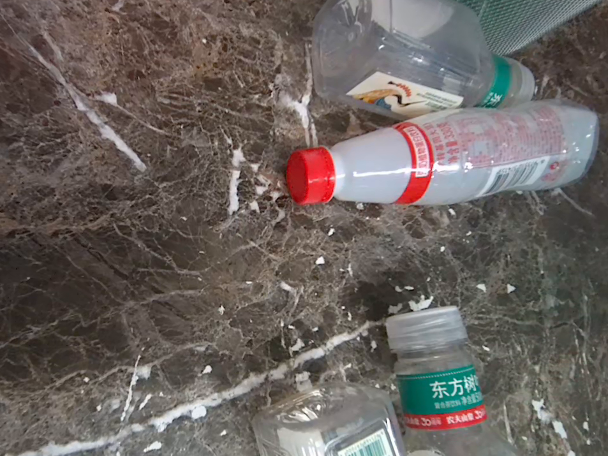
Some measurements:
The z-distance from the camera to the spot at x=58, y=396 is 180 mm.
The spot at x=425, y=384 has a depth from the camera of 241 mm.
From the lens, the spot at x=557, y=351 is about 362 mm away.
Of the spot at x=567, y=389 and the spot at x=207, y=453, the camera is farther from the spot at x=567, y=389.
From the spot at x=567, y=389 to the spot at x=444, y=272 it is 133 mm.
